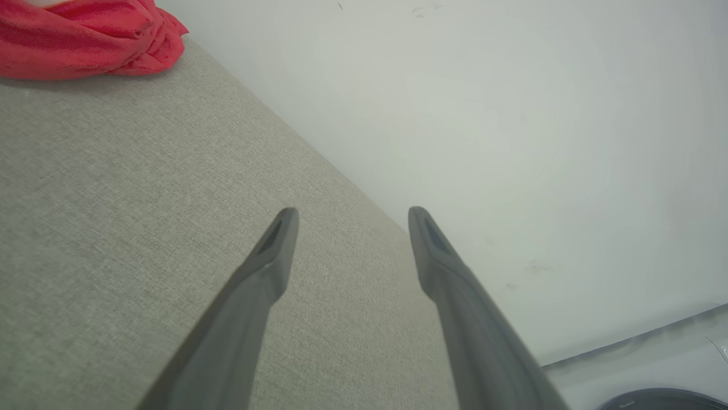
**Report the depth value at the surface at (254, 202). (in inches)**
approximately 10.6 in

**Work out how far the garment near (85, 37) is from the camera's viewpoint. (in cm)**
approximately 18.3 cm

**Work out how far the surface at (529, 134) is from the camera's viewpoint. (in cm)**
approximately 60.2 cm

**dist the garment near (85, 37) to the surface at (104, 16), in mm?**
approximately 27 mm

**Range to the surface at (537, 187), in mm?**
approximately 665 mm

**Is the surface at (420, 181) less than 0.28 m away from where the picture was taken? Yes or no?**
no

